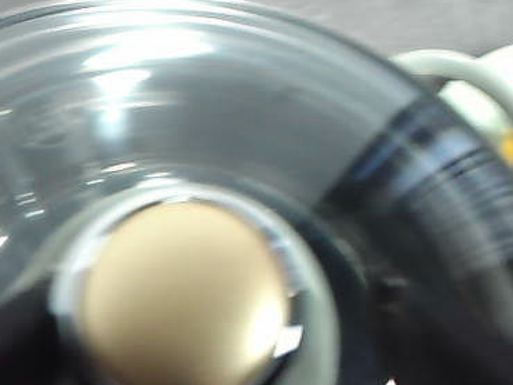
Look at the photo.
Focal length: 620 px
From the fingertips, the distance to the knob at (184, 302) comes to 0.017 m.
